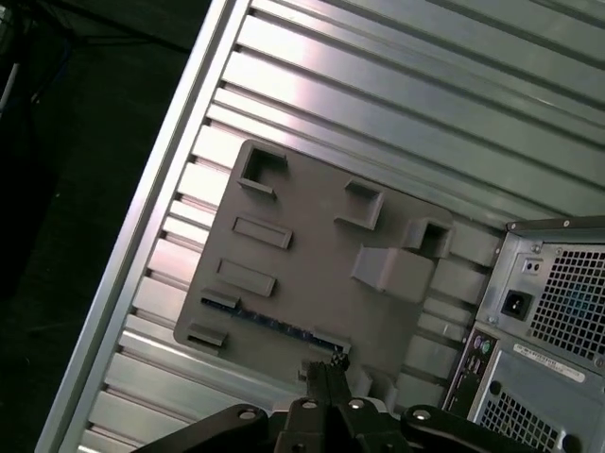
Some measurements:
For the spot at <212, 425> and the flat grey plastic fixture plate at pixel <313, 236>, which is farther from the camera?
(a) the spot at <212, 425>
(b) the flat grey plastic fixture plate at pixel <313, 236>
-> (b)
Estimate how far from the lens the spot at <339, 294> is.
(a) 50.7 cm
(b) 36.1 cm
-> (b)
